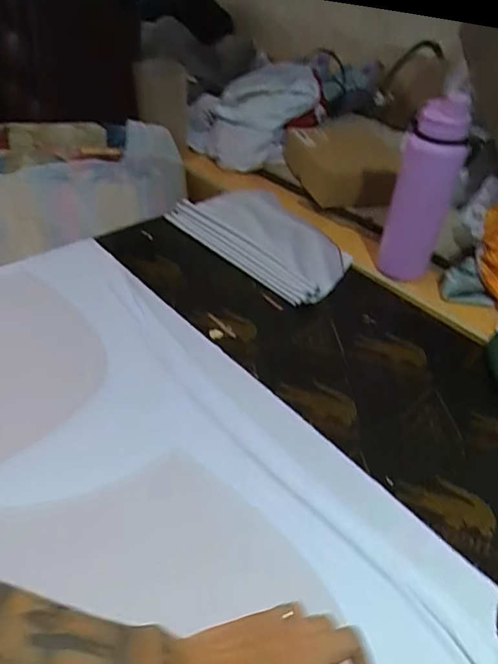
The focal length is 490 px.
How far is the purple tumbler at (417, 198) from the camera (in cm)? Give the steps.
Endpoints: (449, 93), (403, 281)
Actual span: about 33.3 cm
Span in the image = sqrt((449 - 403)^2 + (281 - 93)^2) = 194 px
Distance = focal length * actual span / span in the image = 490 * 33.3 / 194 = 84.1 cm
